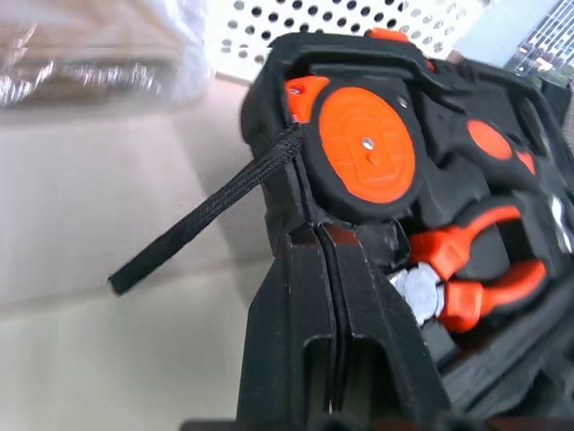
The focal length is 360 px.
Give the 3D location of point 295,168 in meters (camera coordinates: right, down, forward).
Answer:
(0.003, -0.015, 0.111)

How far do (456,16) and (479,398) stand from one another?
1.061 feet

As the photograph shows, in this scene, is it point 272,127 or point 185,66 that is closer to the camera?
point 272,127

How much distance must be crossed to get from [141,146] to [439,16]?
0.283 meters

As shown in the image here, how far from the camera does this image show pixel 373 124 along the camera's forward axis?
13.1 cm

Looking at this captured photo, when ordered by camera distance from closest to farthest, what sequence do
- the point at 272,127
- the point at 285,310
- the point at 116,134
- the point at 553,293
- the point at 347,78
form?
the point at 285,310 < the point at 272,127 < the point at 347,78 < the point at 553,293 < the point at 116,134

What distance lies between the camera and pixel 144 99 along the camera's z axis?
0.699 feet

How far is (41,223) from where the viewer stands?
14.7 cm

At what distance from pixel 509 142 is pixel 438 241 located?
0.092 metres

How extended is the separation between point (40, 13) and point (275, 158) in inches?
7.06

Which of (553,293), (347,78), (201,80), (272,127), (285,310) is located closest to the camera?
(285,310)

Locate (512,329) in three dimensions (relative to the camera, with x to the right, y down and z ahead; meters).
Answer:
(0.097, 0.048, 0.149)

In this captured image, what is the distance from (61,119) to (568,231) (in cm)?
28.8

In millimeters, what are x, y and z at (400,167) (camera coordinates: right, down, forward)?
(42, -19, 130)

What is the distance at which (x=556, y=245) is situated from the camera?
0.622 feet

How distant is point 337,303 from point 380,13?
12.05 inches

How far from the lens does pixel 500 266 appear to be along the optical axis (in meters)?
0.176

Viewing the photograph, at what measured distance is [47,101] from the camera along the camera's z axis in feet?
0.570

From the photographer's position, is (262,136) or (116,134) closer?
(262,136)

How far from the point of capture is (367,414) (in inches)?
2.41

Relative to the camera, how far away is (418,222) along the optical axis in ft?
0.503

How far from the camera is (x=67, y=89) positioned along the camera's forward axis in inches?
7.00

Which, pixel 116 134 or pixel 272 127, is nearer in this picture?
pixel 272 127
